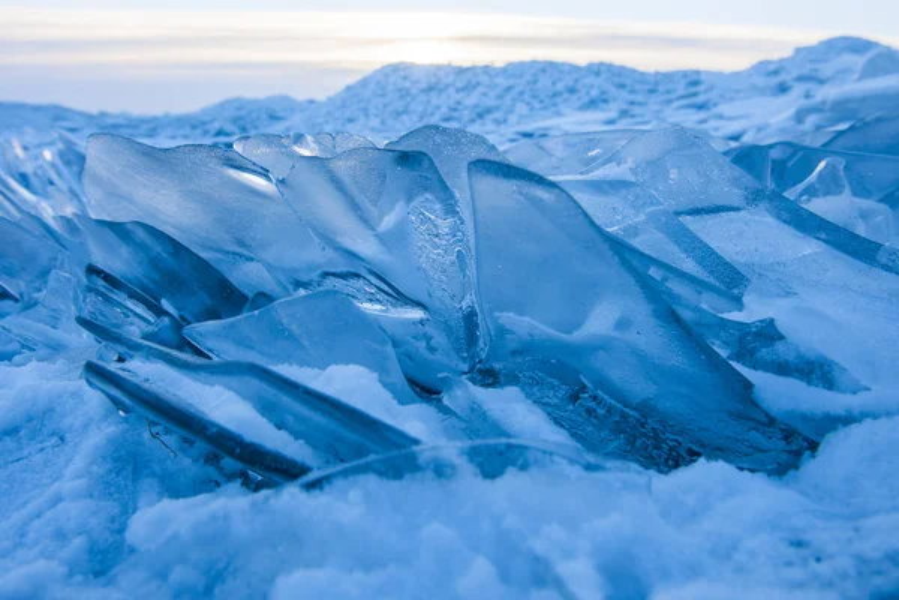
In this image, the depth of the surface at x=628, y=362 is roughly 126.8cm.
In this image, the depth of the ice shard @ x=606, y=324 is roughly 127.4cm.
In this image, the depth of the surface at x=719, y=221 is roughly 166.4cm.
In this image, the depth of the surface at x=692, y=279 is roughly 145.6cm.
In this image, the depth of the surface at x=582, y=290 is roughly 129.9cm.
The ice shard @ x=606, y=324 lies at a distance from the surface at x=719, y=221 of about 48.2cm.
